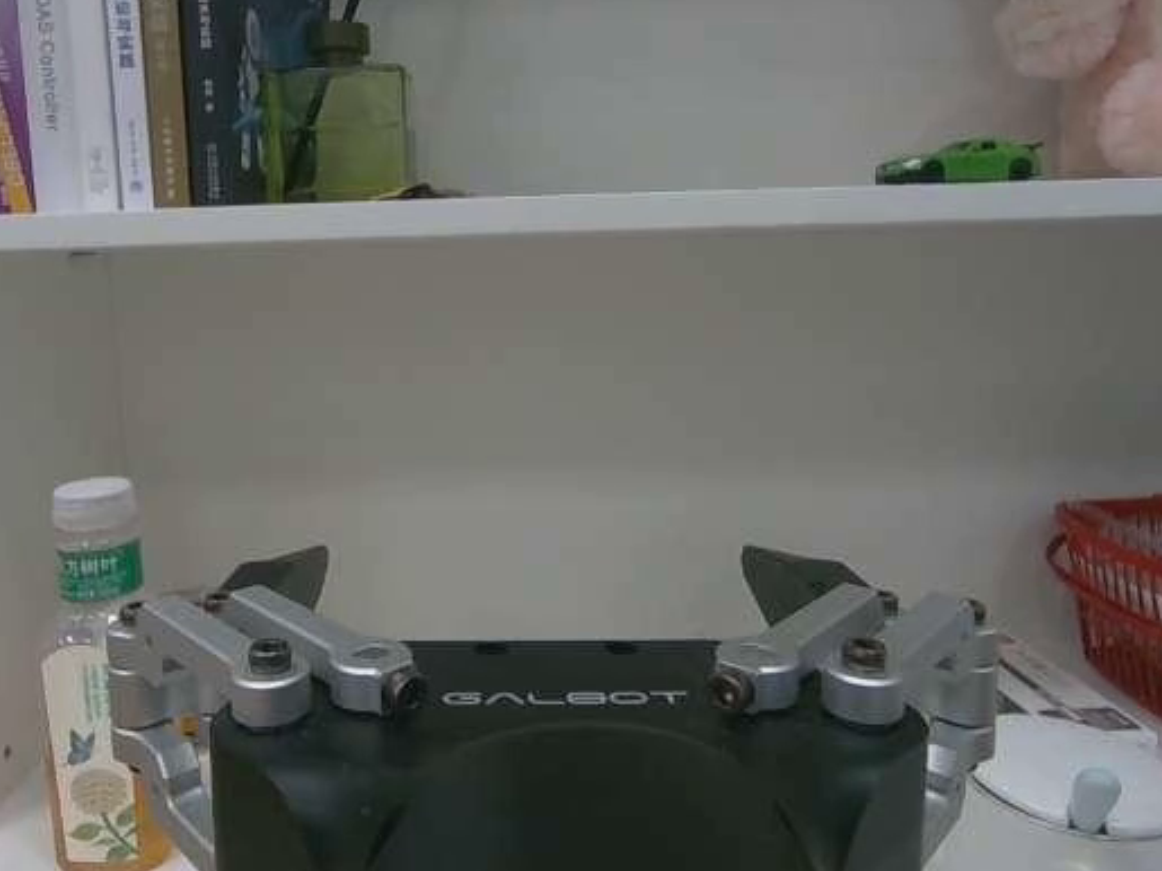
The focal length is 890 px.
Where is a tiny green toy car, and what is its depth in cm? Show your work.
Position in the image: (971, 161)
Edges: (884, 163), (1040, 158)
Apparent span = √((1040 - 884)² + (163 - 158)²) = 156 px
True span ≈ 7.8 cm
Distance from the camera = focal length · true span / apparent span = 890 · 7.8 / 156 = 44.5 cm
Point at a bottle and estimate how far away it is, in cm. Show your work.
Position in the image: (339, 109)
Edges: (266, 114), (408, 107)
Apparent span = √((408 - 266)² + (114 - 107)²) = 142 px
True span ≈ 8.7 cm
Distance from the camera = focal length · true span / apparent span = 890 · 8.7 / 142 = 54.5 cm
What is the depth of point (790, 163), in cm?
66.4
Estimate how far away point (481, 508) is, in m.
0.702
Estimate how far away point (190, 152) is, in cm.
49.2
